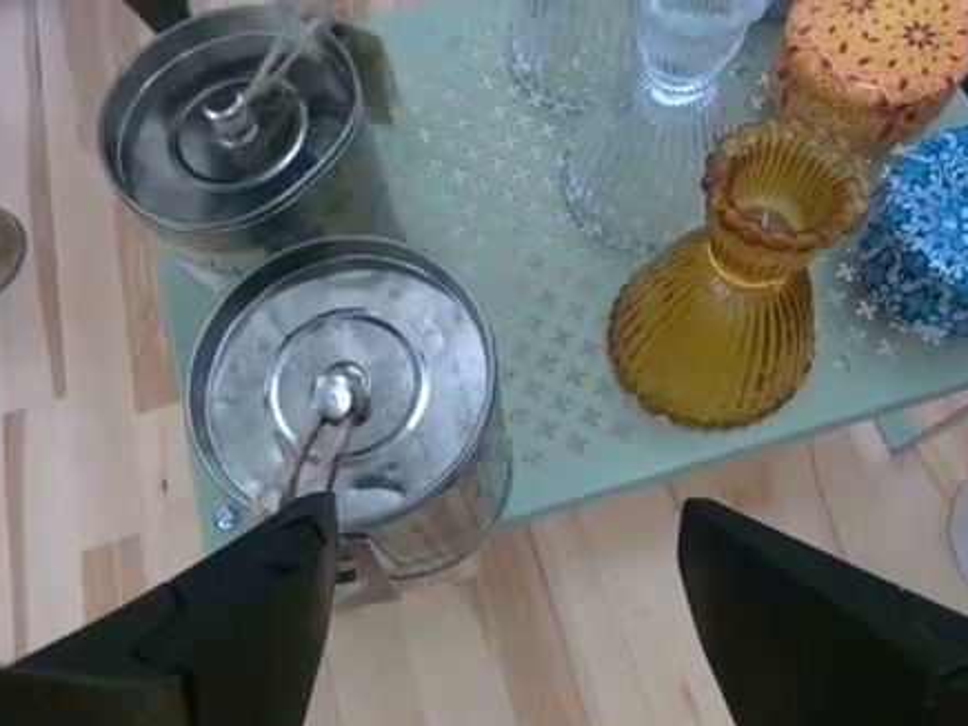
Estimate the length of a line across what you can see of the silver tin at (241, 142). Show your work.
Physical size ~ 7.3 cm
Endpoints: (112, 181), (363, 106)
Size in the image = sqrt((363 - 112)**2 + (181 - 106)**2) = 262 px
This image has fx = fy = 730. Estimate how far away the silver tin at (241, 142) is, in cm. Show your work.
Depth = focal length * physical size / size in the image = 730 * 7.3 / 262 = 20.3 cm
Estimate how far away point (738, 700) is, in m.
0.089
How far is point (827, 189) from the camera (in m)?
0.165
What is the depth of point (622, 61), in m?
0.272
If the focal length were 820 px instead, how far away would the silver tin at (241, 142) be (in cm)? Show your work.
Depth = focal length * physical size / size in the image = 820 * 7.3 / 262 = 22.8 cm
